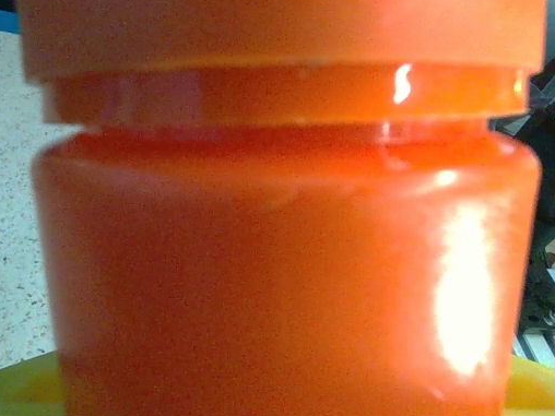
The spot at pixel (40,263) is more remote from the camera than the spot at pixel (422,283) by 258 millimetres.
The depth of the spot at pixel (43,324) is 276 millimetres.
Depth comparison of the spot at pixel (388,76) and the spot at pixel (38,400): the farther is the spot at pixel (38,400).
